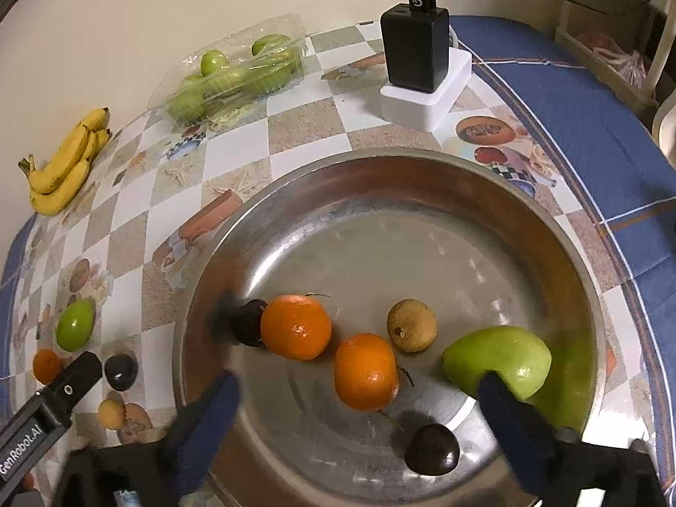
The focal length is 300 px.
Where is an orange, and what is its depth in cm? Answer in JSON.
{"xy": [294, 323], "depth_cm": 13.8}
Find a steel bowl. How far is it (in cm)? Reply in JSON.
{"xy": [364, 230], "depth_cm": 18.2}
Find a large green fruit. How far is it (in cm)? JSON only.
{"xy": [510, 351], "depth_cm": 11.6}
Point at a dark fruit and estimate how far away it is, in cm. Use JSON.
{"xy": [432, 452], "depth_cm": 12.0}
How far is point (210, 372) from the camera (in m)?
0.153
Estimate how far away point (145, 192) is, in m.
0.239
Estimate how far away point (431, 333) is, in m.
0.139
